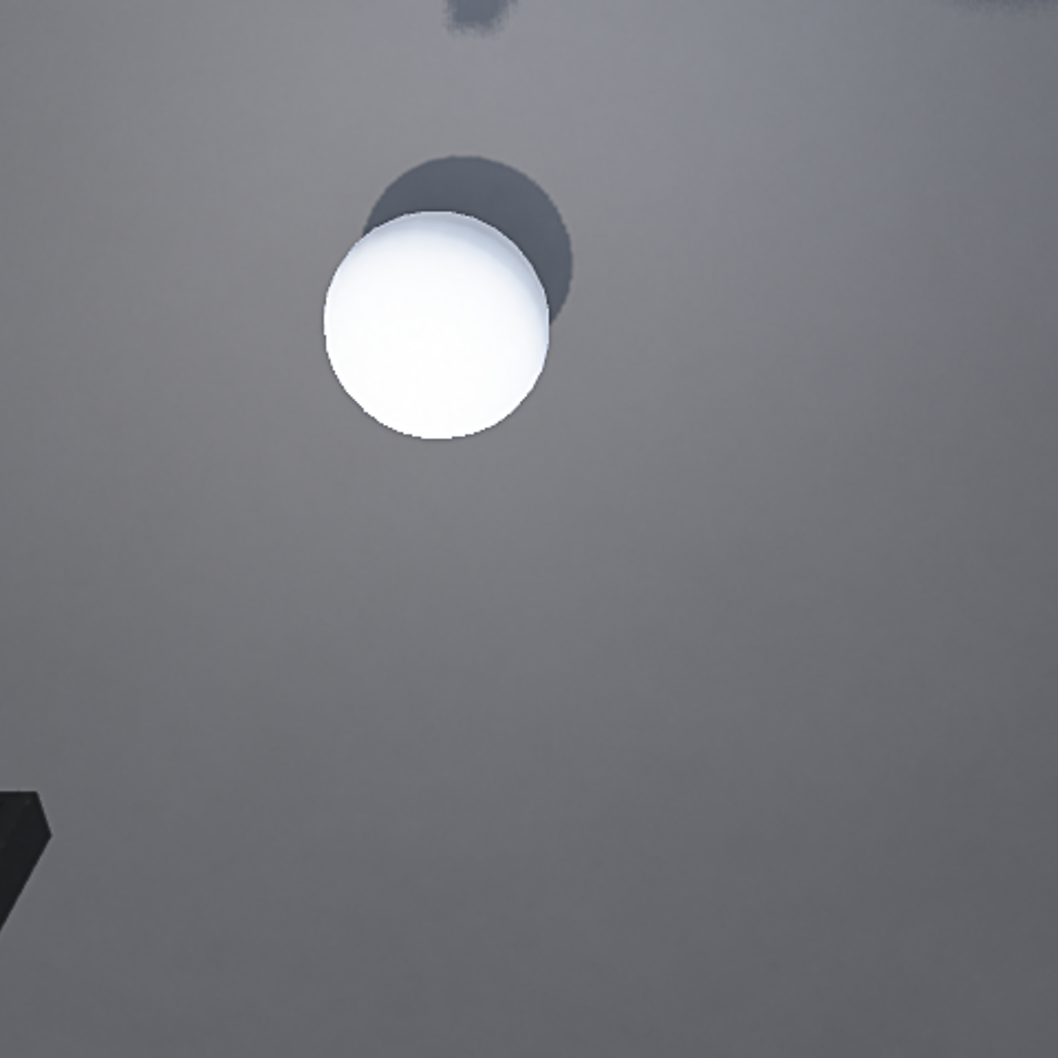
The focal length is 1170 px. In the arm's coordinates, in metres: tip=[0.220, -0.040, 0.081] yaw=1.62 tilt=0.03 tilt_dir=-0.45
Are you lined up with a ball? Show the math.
Ball: at (437, 325)
Where the gripper would land: (666, 215)
Error right in the image ≈ -0.038 m
Error up in the image ≈ -0.005 m
Image right, in the arm's axes = (cos(yaw), sin(yaw)) = (cos(1.62), sin(1.62)) = (-0.049, 0.999)
Image up, in the arm's axes = (-sin(yaw), cos(yaw)) = (-0.999, -0.049)
Move = error right × image right + error up × image up = -0.038 × (-0.049, 0.999) + (-0.005) × (-0.999, -0.049) = (0.007, -0.038) m
Target = tip + move = (0.220, -0.040) + (0.007, -0.038) = (0.227, -0.078) m
Distance to move = √(0.007² + (-0.038)²) = 0.039 m
Lined up (within 0.02 m)? 0.039 ≥ 0.02, so no
